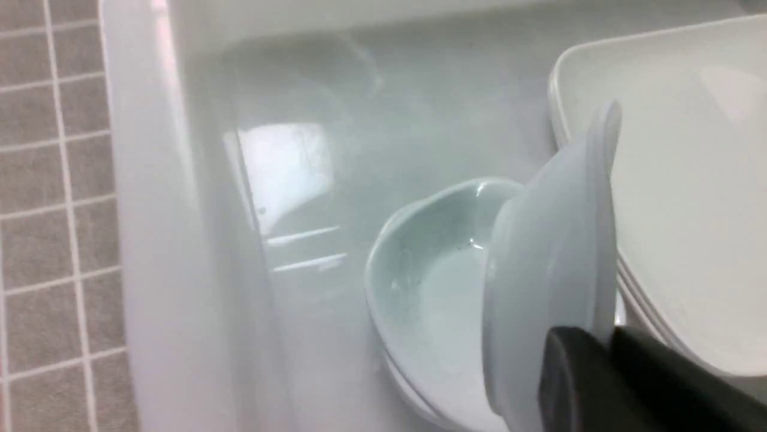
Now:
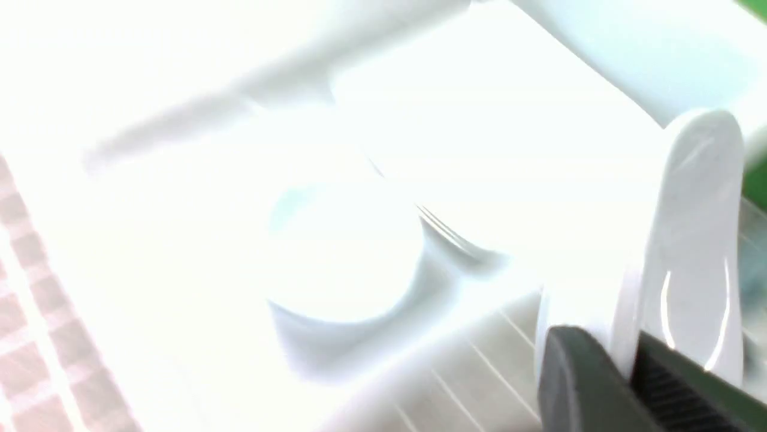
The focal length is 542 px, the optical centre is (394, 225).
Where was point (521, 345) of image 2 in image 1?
out of view
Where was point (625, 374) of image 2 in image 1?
on the gripper
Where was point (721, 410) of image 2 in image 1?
on the gripper
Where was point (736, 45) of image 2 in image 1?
out of view
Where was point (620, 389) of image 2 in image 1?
on the gripper
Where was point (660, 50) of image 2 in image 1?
out of view
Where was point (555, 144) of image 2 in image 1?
out of view
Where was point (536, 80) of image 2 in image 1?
out of view
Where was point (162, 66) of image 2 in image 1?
out of view
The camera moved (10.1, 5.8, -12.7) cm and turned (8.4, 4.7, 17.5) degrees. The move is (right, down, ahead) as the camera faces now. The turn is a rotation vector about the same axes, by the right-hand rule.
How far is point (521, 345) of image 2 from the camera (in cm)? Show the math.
In image 1: out of view, so can't triangulate
Estimated depth ≈ 42.7 cm
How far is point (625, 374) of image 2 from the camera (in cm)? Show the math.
In image 1: it moves with the camera, so can't triangulate
Estimated depth ≈ 9.3 cm
